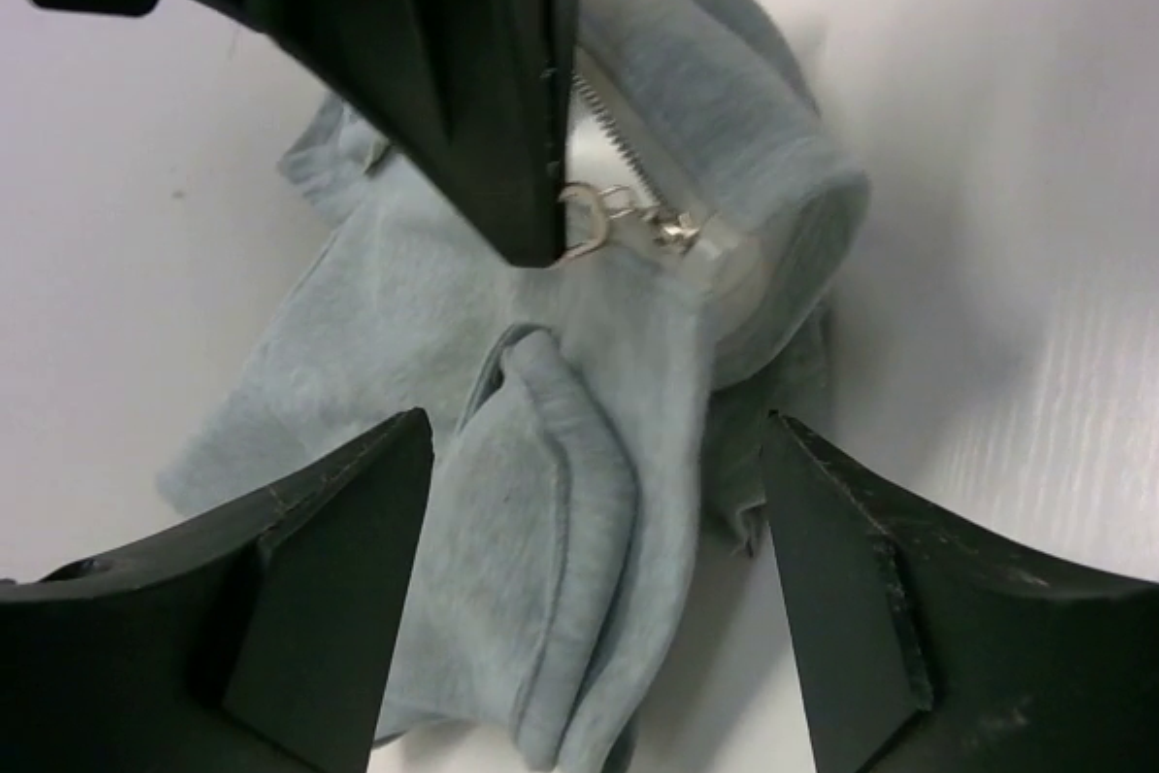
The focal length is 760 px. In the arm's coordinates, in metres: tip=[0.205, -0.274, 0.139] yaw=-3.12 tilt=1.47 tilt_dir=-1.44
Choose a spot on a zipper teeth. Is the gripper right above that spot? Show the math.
Zipper teeth: pixel (589, 96)
Spot straight below the gripper: (937, 561)
Gap right in the image: about 0.005 m (as if seen from straight overhead; perspective puts the point's pixel left of the landing spot)
Gap up in the image: about 0.087 m
Image right, in the arm's axes = (cos(yaw), sin(yaw)) = (cos(-3.12), sin(-3.12)) = (-1.000, -0.022)
Image up, in the arm's axes = (-sin(yaw), cos(yaw)) = (0.022, -1.000)
Move = gap right * image right + gap up * image up = 0.005 * (-1.000, -0.022) + 0.087 * (0.022, -1.000) = (-0.003, -0.087) m
Target = tip + move = (0.205, -0.274) + (-0.003, -0.087) = (0.202, -0.361) m
Distance to move = sqrt((-0.003)^2 + (-0.087)^2) = 0.087 m
Lined up (within 0.02 m)? 0.087 >= 0.02, so no
